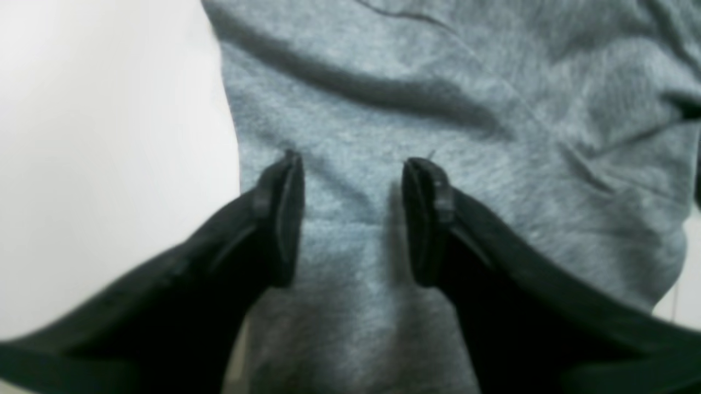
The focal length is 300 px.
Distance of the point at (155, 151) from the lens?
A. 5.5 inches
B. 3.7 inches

A

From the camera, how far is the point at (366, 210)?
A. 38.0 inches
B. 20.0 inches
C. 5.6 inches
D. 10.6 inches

C

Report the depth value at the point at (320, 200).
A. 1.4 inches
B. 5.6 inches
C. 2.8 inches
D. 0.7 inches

B

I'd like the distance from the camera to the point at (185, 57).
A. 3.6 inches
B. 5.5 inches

B

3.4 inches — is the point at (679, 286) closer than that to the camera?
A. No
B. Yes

A

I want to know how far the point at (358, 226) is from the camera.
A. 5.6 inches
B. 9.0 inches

A

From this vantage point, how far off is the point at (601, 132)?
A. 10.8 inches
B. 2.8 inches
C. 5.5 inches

C

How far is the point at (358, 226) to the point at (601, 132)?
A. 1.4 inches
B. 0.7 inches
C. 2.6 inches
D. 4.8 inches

D

